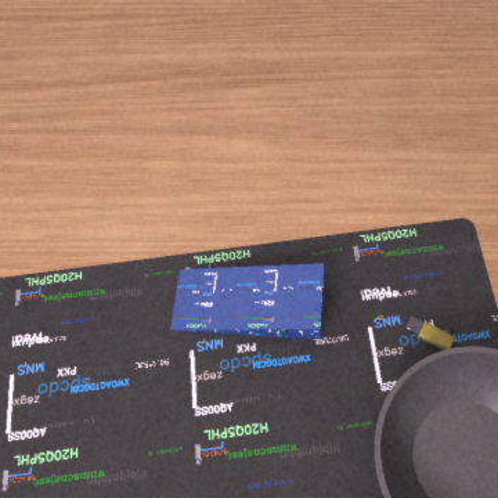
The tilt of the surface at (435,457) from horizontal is 0°.
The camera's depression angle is 66°.
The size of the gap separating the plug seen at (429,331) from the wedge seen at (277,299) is 7 cm.
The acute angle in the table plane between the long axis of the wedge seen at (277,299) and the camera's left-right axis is 6°.
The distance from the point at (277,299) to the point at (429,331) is 13 cm.
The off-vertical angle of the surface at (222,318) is 75°.
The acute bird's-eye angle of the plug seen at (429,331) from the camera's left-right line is 32°.
